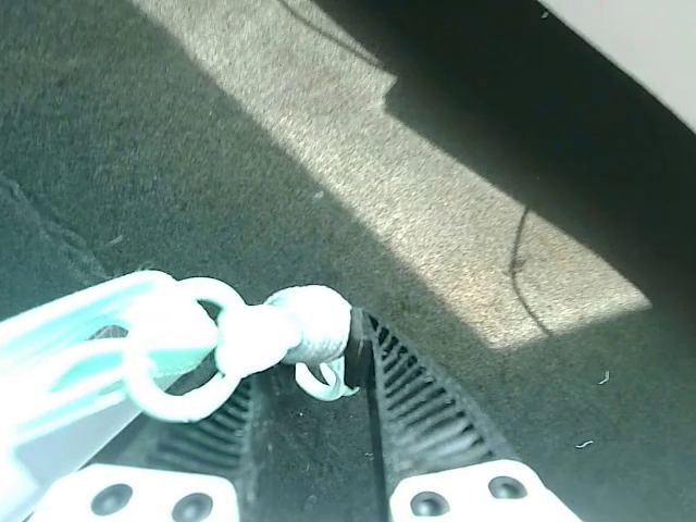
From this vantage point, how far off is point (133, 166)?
8.6in
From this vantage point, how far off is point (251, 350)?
3.7in
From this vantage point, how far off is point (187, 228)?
8.6in
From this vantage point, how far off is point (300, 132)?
8.9in
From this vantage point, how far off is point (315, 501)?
8.4in
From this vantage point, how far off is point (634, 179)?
9.4in
